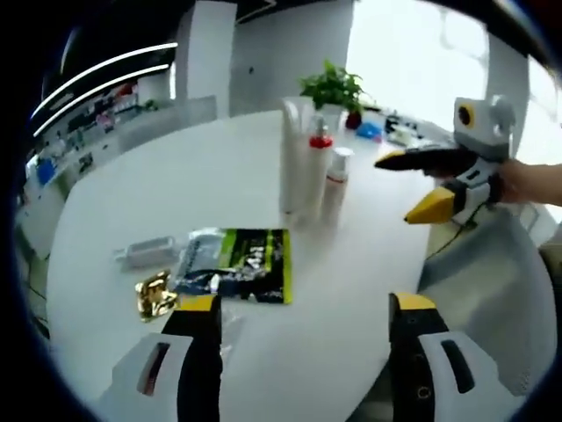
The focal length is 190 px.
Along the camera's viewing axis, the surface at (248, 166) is 45.3 centimeters out.
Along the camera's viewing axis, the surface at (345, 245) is 27.4 centimeters out.
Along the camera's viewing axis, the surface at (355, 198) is 37.8 centimeters out.
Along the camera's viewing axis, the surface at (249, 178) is 40.4 centimeters out.
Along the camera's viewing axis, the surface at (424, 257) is 26.1 centimeters out.
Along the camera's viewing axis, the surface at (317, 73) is 194.8 centimeters out.
